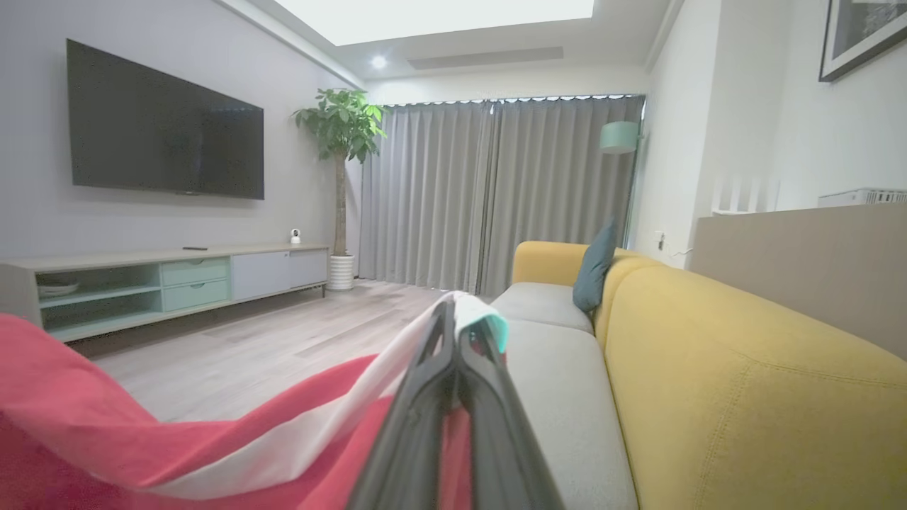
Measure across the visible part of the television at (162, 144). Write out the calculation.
Physical span ≈ 73.3 cm
Opposite edges: (159, 192), (168, 74)
Span in pixels = √((168 - 159)² + (192 - 74)²) = 118 px
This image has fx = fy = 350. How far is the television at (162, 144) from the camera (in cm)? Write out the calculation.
Distance = focal length · physical span / span in pixels = 350 · 73.3 / 118 = 217.4 cm
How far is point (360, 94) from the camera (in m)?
3.399
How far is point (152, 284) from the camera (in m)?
1.931
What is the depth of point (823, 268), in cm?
71.1
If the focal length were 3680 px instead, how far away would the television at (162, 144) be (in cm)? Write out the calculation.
Distance = focal length · physical span / span in pixels = 3680 · 73.3 / 118 = 2286.0 cm
